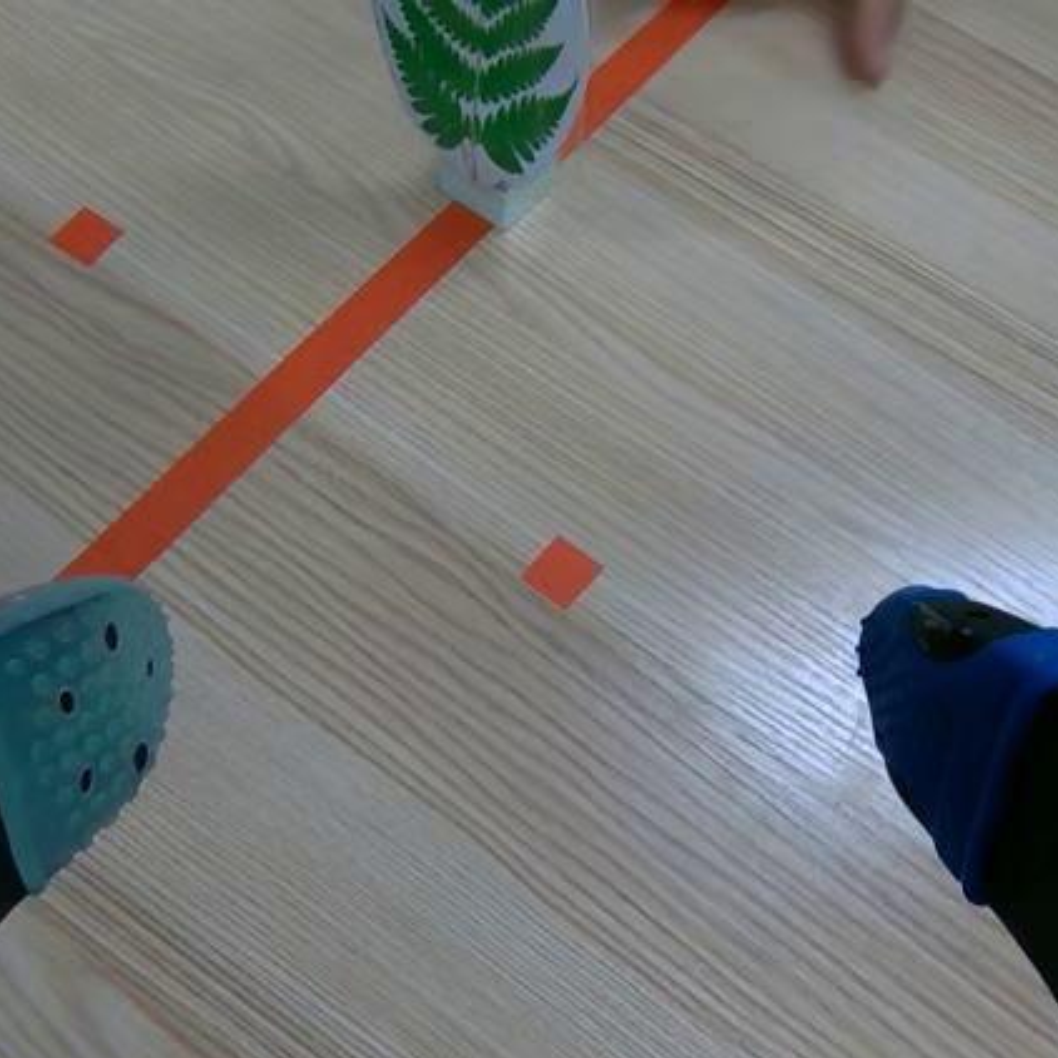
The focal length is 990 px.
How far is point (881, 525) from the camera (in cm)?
34.1
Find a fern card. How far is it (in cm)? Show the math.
Location: (487, 73)
Edge pixels: (402, 96), (580, 96)
Size in pixels = 580 − 402 = 178 px
Actual size ≈ 6.0 cm
Depth = focal length × actual size ÷ size in pixels = 990 × 6.0 ÷ 178 = 33.4 cm
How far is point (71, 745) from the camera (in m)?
0.104
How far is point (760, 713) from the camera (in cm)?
31.3
